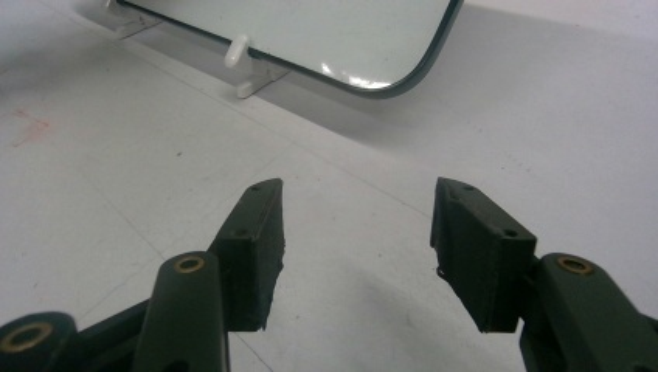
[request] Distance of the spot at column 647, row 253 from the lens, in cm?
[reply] About 14.1 cm.
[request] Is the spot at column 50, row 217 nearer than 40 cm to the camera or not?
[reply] Yep.
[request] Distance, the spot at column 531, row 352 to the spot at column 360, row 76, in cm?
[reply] About 14.7 cm.
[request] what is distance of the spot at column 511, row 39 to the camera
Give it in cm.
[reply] About 25.5 cm.
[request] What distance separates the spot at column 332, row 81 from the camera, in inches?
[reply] About 7.4 in.
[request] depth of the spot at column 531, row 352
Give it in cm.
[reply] About 6.7 cm.
